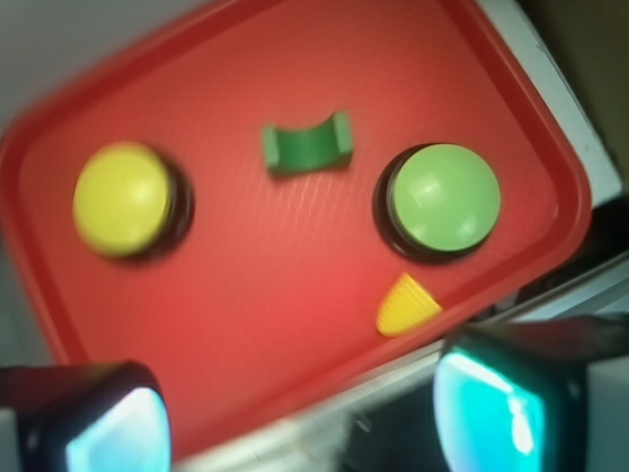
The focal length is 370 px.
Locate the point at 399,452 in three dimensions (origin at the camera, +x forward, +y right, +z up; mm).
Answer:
(233, 57, -143)

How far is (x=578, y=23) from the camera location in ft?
0.922

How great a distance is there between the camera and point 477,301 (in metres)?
0.254

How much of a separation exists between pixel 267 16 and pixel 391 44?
0.346 ft

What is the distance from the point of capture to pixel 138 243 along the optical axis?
0.256m

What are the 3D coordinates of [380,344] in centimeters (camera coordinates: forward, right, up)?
(25.6, 4.7, -7.6)

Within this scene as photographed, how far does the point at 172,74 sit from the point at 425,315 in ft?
0.910

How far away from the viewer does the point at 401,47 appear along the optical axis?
298mm

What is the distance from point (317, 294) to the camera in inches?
10.68

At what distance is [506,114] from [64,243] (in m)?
0.370

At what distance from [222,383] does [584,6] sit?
407 millimetres

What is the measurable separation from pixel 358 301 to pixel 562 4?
296mm

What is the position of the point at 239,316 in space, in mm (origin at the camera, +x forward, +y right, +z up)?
(271, -56, -60)

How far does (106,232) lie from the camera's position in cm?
25.5

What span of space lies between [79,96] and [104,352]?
0.214 m

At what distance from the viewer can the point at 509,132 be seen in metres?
0.286

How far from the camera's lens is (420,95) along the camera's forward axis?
29.1 cm

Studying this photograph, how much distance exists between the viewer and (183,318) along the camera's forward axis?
0.272 metres
